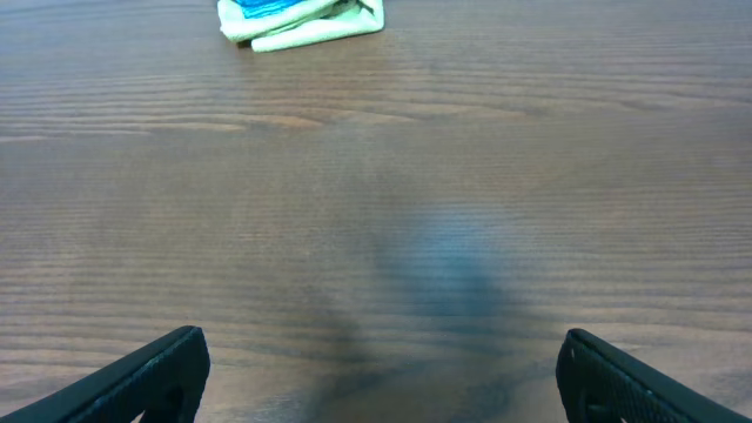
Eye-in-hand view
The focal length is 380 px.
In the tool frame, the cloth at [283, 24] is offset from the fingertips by 0.09 m to the left, 0.07 m up and 0.32 m forward.
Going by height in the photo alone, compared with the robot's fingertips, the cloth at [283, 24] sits higher.
